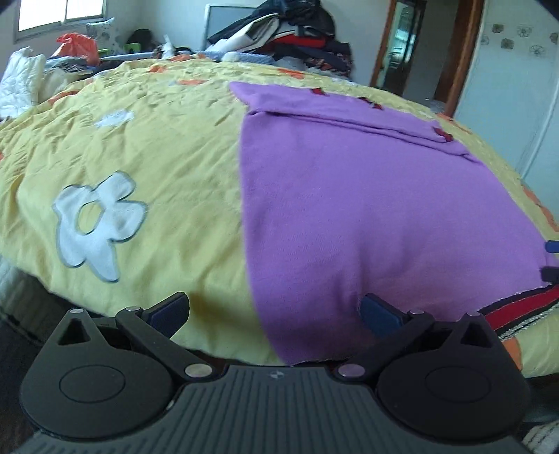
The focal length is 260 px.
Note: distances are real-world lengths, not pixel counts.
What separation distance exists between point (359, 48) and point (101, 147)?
2.65 m

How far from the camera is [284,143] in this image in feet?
0.93

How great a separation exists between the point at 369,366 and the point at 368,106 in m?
0.59

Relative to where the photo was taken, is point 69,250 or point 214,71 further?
point 214,71

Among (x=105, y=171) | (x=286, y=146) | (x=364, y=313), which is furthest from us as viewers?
(x=286, y=146)

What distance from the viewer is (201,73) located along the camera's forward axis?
0.55 metres

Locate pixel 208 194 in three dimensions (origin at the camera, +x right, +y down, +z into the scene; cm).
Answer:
(-5.4, -3.2, 20.3)

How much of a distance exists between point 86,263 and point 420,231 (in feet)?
0.91

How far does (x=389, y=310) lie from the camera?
0.11 m

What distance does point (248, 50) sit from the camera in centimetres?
167.3

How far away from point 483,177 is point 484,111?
1151 mm

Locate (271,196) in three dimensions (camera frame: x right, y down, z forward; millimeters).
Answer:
(-4, -30, 205)

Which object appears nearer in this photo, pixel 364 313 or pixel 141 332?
pixel 141 332

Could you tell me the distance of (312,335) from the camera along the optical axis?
14.1 centimetres

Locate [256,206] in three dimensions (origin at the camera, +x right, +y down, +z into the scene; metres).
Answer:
(-0.014, -0.020, 0.193)

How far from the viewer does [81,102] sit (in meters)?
0.35

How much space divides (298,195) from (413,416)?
187 millimetres

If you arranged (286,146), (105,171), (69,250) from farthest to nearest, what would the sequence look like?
(286,146), (105,171), (69,250)

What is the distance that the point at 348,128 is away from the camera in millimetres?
369

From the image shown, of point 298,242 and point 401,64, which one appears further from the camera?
point 401,64

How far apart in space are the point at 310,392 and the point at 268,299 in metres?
0.10

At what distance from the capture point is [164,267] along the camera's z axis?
0.16m

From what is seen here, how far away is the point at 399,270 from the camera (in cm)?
16.5
